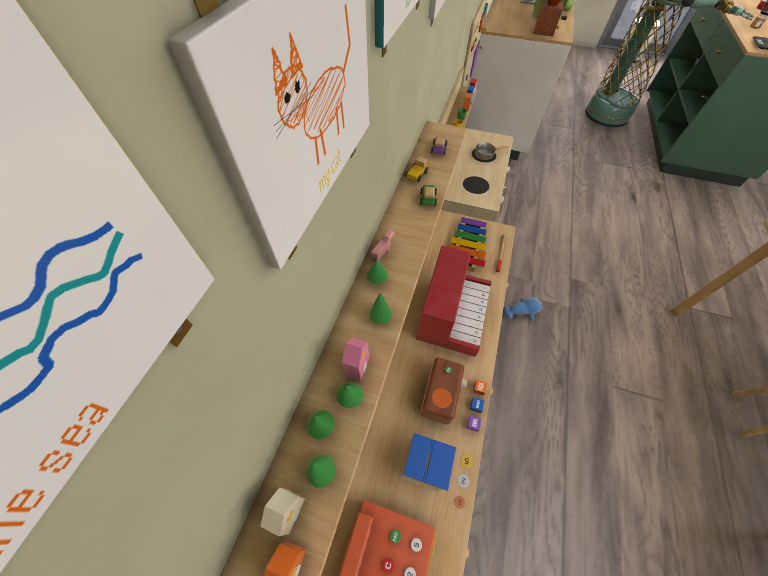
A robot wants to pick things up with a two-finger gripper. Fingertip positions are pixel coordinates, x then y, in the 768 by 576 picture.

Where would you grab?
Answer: [[262, 501], [298, 521]]

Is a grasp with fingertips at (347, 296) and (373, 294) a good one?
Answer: No

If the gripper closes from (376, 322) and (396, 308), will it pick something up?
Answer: No

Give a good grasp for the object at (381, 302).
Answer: [[367, 304], [393, 302]]

